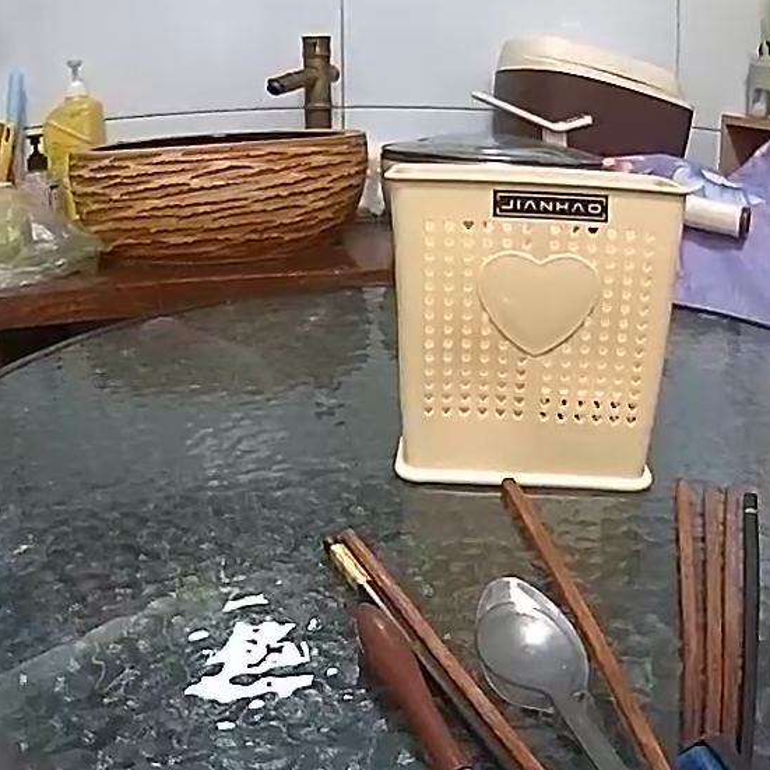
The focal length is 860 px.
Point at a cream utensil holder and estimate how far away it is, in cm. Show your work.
Location: (528, 278)
Edge pixels: (397, 321), (667, 332)
Size in the image = sqrt((667 - 397)**2 + (332 - 321)**2) = 270 px
Actual size ~ 13.1 cm
Depth = focal length * actual size / size in the image = 860 * 13.1 / 270 = 41.7 cm
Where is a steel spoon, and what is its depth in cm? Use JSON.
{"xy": [528, 644], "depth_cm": 28.3}
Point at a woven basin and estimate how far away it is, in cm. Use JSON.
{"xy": [172, 196], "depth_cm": 90.5}
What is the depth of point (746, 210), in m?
0.867
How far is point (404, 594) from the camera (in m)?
0.333
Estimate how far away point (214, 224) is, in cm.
92.7
